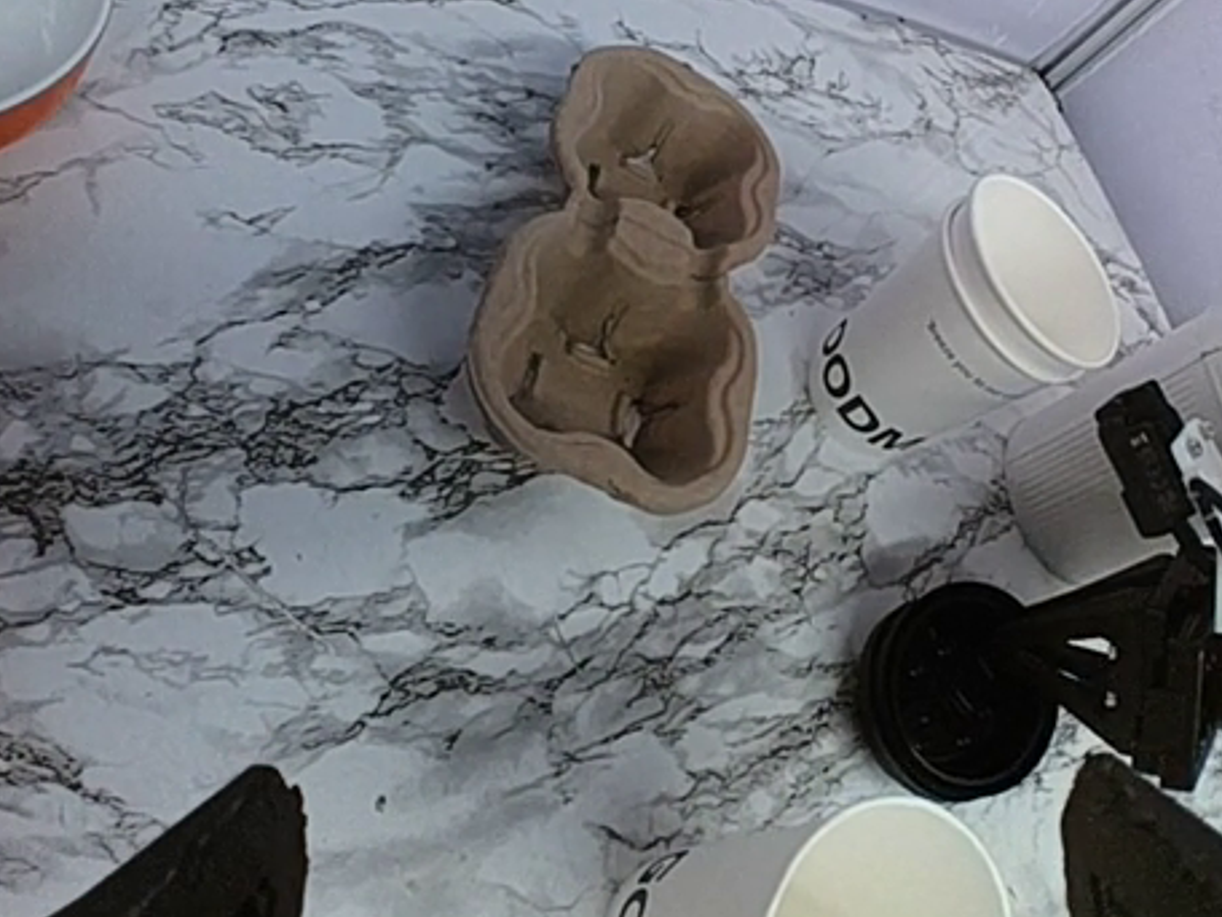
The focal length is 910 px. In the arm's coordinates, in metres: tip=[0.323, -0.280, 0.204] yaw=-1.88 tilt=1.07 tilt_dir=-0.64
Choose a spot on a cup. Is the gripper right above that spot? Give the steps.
Cup: pixel (885, 891)
Spot straight below the gripper: (357, 823)
Gap right in the image ≈ 0.141 m
Gap up in the image ≈ -0.019 m
Image right, in the arm's axes = (cos(yaw), sin(yaw)) = (cos(-1.88), sin(-1.88)) = (-0.304, -0.953)
Image up, in the arm's axes = (-sin(yaw), cos(yaw)) = (0.953, -0.304)
Move = gap right · image right + gap up · image up = 0.141 · (-0.304, -0.953) + (-0.019) · (0.953, -0.304) = (-0.061, -0.129) m
New position = tip + move = (0.323, -0.280) + (-0.061, -0.129) = (0.262, -0.409) m
Length of the move = √((-0.061)² + (-0.129)²) = 0.143 m
Lined up (within 0.02 m)? 0.143 ≥ 0.02, so no
